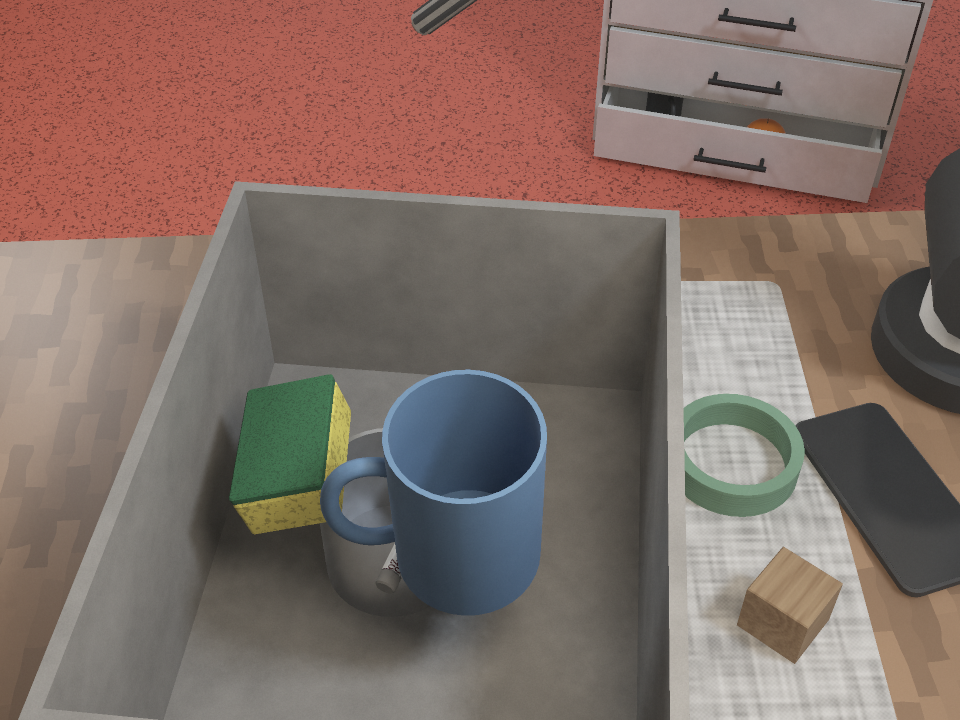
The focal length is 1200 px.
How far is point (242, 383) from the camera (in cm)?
83.9
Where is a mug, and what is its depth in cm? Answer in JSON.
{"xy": [457, 459], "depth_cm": 68.7}
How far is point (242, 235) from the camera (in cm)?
81.1
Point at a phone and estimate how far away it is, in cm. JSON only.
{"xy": [888, 495], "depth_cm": 83.2}
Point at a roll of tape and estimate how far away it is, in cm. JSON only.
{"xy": [755, 421], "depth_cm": 87.7}
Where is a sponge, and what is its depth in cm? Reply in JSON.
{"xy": [289, 452], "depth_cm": 71.2}
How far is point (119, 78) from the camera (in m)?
2.550
